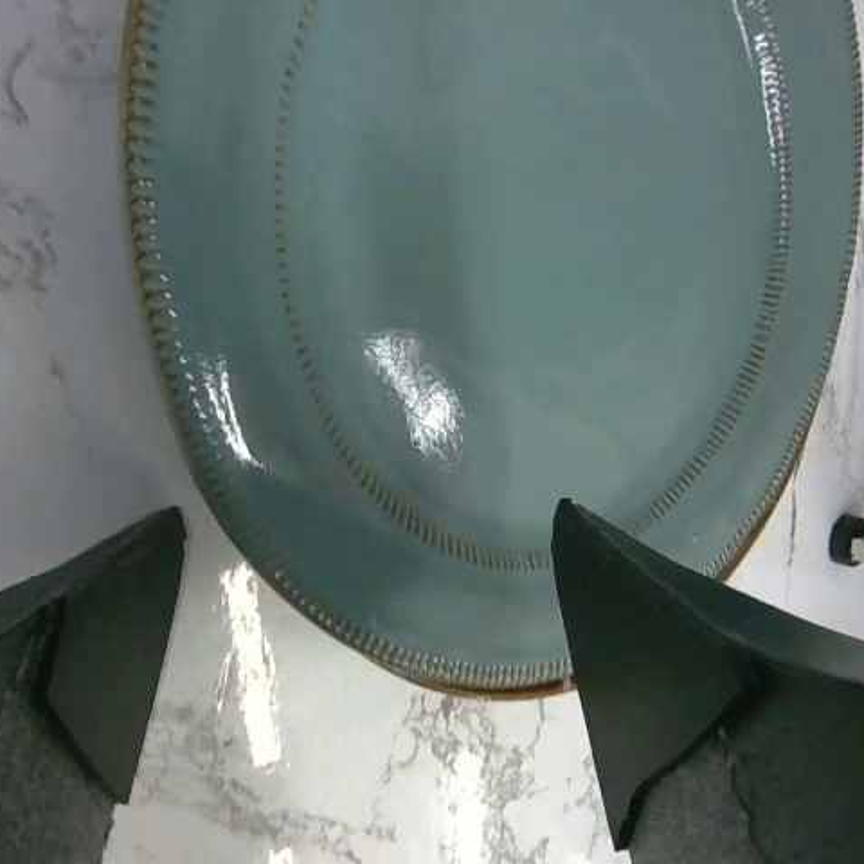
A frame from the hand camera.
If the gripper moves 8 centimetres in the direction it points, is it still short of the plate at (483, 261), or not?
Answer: Nope
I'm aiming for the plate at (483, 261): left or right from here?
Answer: Right
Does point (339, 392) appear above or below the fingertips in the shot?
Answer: Above
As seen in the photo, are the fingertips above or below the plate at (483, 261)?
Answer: Below
